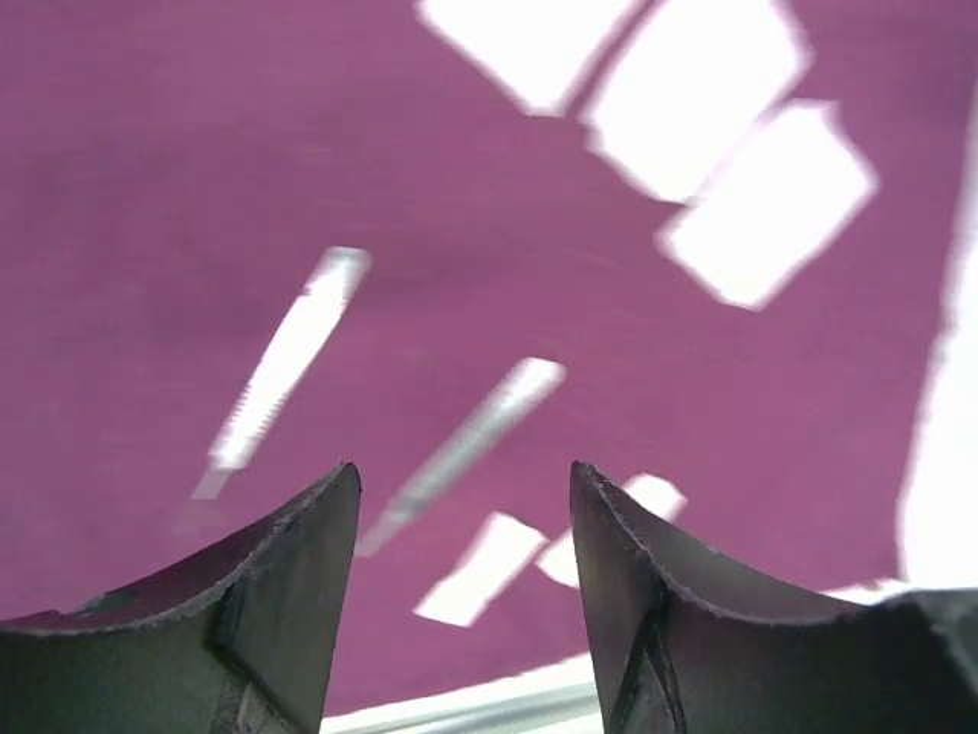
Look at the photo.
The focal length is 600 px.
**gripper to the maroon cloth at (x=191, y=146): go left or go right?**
Left

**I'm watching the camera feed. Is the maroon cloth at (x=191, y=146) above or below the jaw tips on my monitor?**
Above

